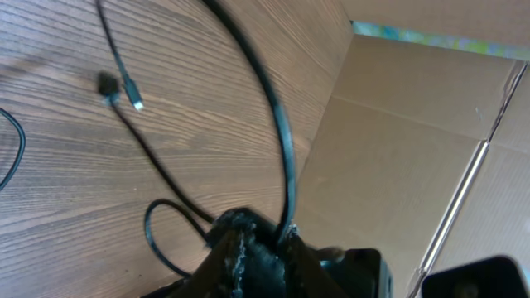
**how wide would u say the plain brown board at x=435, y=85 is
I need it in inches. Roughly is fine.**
about 8 in

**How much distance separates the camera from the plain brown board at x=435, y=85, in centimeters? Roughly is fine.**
about 75 cm

